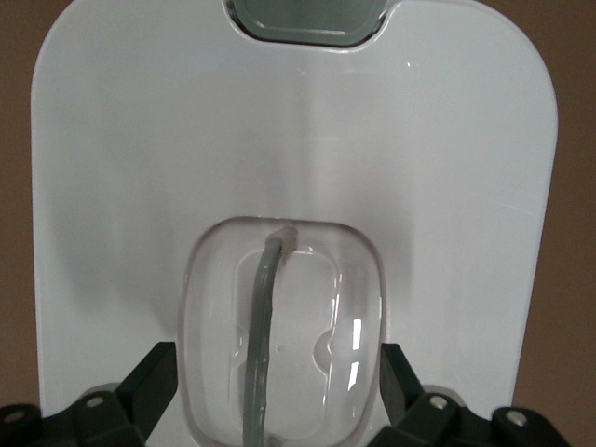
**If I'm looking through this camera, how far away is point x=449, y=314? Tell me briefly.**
About 16.8 cm from the camera.

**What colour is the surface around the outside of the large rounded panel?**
The surface around it is brown.

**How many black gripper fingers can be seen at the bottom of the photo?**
Two

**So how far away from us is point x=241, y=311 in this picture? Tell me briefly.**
16.6 cm.

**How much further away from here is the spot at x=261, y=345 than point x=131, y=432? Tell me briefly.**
The spot at x=261, y=345 is 8.3 cm farther back.

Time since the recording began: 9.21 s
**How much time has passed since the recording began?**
9.21 s have passed since the recording began.

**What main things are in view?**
A white rounded panel, a clear recessed piece, a grey curved strip, a grey-green piece at the top edge, and black gripper fingers

